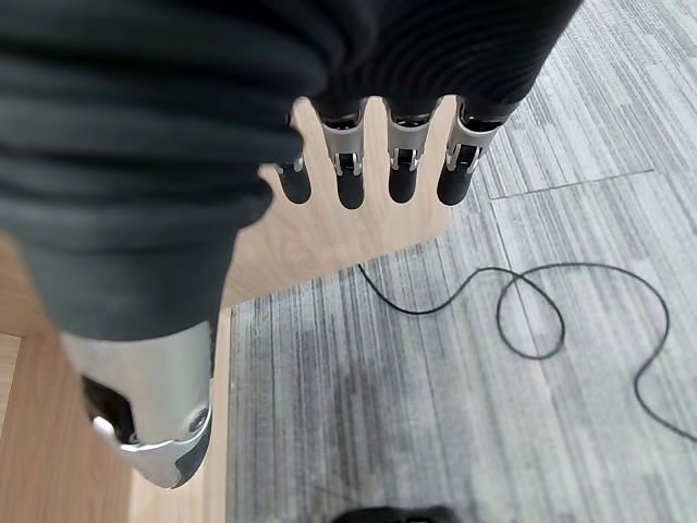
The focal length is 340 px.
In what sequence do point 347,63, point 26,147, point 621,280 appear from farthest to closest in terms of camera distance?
point 621,280, point 347,63, point 26,147

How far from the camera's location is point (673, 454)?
46.2cm

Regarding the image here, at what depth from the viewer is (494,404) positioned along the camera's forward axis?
52.9 centimetres

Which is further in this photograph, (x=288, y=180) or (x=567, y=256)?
(x=567, y=256)

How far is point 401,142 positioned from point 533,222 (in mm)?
574

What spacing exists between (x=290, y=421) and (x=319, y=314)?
0.617 feet

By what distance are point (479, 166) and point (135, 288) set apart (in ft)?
2.489

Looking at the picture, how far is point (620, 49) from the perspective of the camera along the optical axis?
0.732 meters

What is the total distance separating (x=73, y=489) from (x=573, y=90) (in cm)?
116.8

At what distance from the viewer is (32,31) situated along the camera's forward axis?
0.036 m

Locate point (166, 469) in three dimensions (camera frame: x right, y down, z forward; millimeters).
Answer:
(-32, 37, 67)

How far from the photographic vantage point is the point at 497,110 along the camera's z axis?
115 mm

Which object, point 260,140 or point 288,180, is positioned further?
point 288,180

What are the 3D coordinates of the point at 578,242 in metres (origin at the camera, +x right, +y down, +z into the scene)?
(0.431, -0.063, 0.597)

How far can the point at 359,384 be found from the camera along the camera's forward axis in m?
0.578

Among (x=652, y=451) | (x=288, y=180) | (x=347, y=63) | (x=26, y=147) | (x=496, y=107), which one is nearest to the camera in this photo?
(x=26, y=147)

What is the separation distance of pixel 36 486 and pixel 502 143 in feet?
3.376

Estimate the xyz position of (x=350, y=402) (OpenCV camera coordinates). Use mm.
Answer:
(31, 205, 570)

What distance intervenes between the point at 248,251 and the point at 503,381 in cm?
43.7

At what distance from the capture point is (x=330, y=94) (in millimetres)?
89

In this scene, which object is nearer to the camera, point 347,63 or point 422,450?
point 347,63

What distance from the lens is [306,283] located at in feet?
2.179

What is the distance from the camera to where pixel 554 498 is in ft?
1.549
